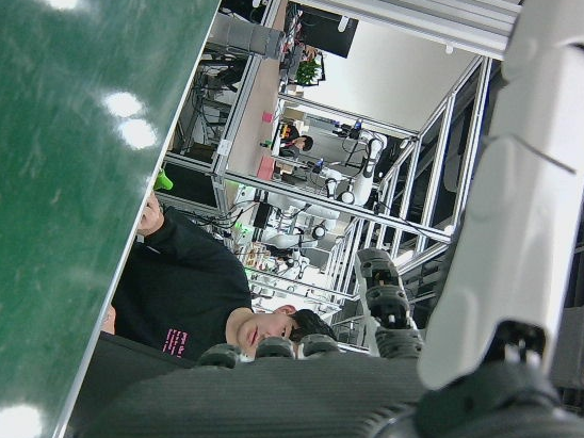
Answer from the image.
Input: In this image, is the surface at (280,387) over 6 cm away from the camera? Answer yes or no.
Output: yes
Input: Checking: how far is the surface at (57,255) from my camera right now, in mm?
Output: It's about 198 mm away.
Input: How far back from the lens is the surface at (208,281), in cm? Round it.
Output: The surface at (208,281) sits about 145 cm away.
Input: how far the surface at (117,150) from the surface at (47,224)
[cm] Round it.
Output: Around 6 cm.
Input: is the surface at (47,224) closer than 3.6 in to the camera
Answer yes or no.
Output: no
